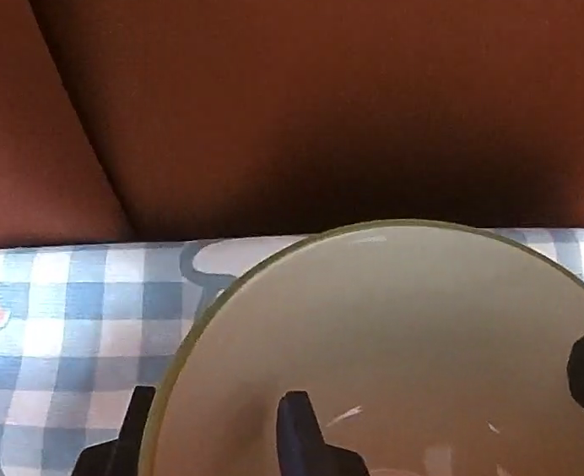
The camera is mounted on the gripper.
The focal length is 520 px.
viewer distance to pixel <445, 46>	17.0 cm.
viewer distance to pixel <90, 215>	20.9 cm.
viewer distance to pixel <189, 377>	10.7 cm.
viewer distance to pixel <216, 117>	18.3 cm.
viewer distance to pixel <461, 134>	20.8 cm.
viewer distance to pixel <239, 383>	12.1 cm.
